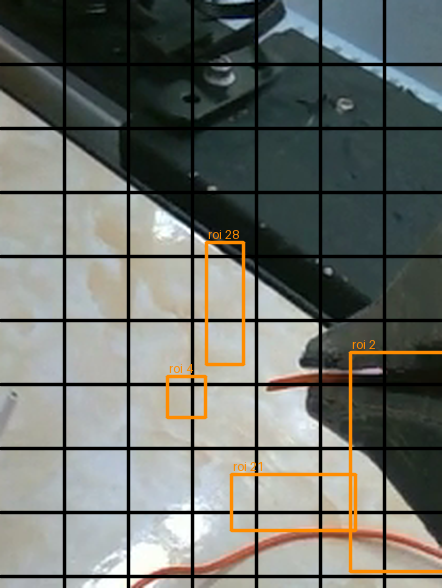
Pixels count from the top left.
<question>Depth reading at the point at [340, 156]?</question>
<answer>32.8 centimeters</answer>
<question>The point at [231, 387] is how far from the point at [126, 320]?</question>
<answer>4.0 centimeters</answer>
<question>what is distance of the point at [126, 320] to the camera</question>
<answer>25.8 centimeters</answer>
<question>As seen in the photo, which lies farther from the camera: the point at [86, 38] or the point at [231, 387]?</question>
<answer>the point at [86, 38]</answer>
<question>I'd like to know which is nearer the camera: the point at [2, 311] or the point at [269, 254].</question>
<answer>the point at [2, 311]</answer>
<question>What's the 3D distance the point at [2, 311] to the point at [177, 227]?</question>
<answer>7.1 centimeters</answer>
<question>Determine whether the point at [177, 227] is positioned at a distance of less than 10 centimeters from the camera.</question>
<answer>no</answer>
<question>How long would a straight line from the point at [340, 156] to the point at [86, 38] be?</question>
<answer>11.8 centimeters</answer>
